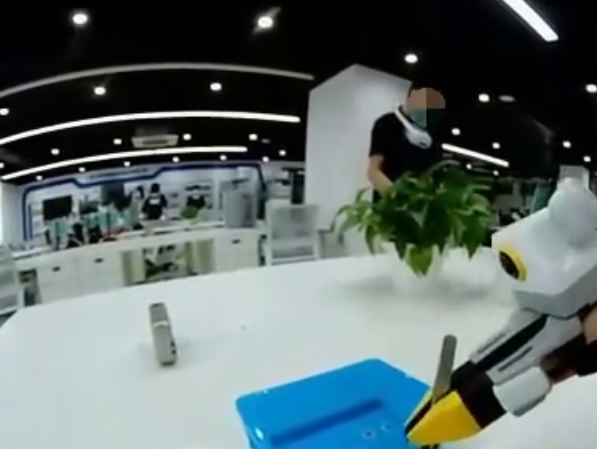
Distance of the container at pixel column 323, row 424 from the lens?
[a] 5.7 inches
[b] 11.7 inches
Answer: [b] 11.7 inches
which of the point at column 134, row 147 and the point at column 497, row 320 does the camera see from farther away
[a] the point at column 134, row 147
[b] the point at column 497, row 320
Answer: [a] the point at column 134, row 147
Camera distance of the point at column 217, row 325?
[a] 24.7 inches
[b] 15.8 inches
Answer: [a] 24.7 inches
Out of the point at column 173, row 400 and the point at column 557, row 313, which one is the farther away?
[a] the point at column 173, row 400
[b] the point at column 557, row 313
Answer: [a] the point at column 173, row 400
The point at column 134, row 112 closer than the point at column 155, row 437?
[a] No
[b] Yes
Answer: [a] No
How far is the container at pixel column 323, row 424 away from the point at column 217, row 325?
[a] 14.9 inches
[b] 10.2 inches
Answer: [a] 14.9 inches
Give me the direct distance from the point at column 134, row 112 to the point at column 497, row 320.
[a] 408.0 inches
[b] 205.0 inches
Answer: [b] 205.0 inches
